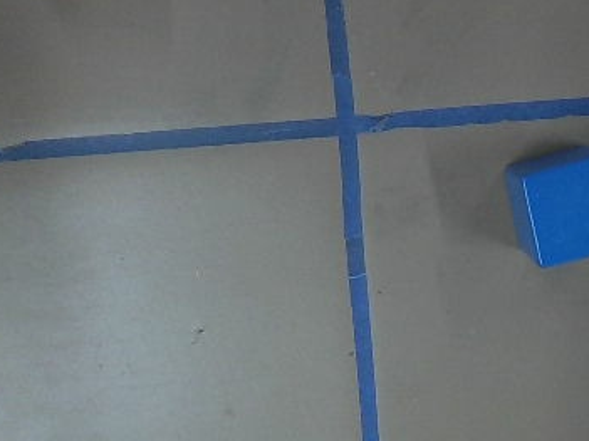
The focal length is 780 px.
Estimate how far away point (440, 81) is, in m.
0.421
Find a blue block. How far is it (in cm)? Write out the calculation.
Position in the image: (568, 193)
Edge pixels: (557, 154), (582, 256)
Size in the image = √((582 - 557)² + (256 - 154)²) = 105 px
Actual size ≈ 5.5 cm
Depth = focal length · actual size / size in the image = 780 · 5.5 / 105 = 40.9 cm
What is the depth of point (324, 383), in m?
0.464
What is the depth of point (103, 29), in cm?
40.9
